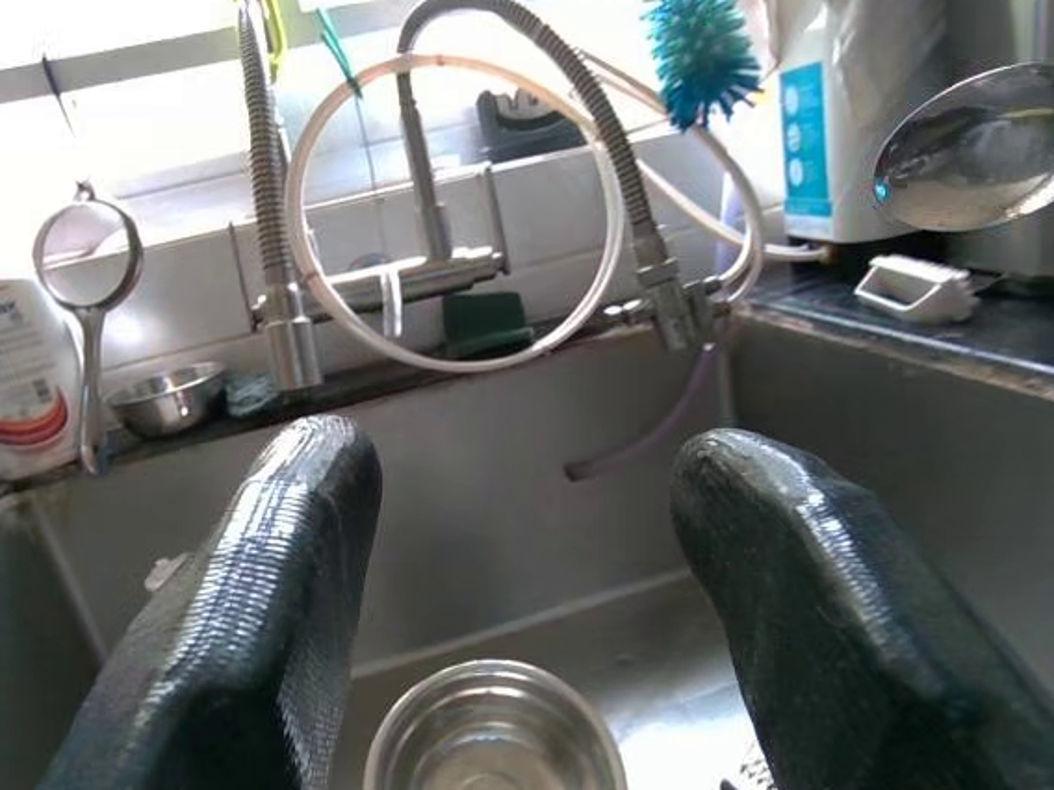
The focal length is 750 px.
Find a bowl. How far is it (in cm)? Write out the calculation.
Location: (492, 781)
Opposite edges: (368, 758), (620, 758)
Size in pixels = 620 − 368 = 252 px
Physical size ≈ 14.5 cm
Depth = focal length × physical size ÷ size in pixels = 750 × 14.5 ÷ 252 = 43.2 cm
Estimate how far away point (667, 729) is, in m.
0.491
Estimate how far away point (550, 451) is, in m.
0.582
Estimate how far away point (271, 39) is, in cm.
50.8
